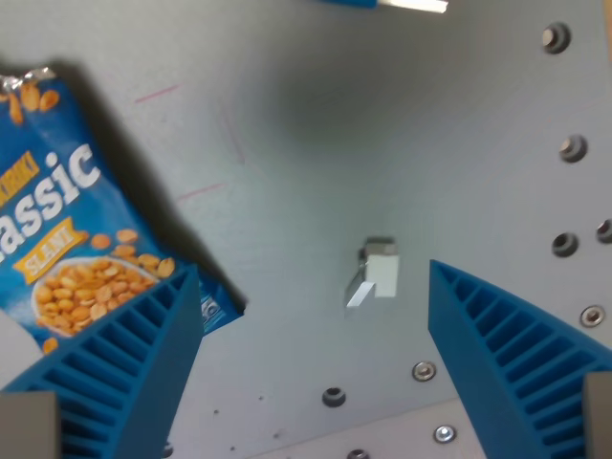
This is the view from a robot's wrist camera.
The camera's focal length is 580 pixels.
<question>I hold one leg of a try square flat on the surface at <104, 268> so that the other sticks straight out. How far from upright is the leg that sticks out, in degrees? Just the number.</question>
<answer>17</answer>
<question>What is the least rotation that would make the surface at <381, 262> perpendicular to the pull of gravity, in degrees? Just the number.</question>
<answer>2</answer>
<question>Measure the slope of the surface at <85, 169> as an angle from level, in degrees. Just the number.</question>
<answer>5</answer>
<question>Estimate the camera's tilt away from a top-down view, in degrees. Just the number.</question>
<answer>22</answer>
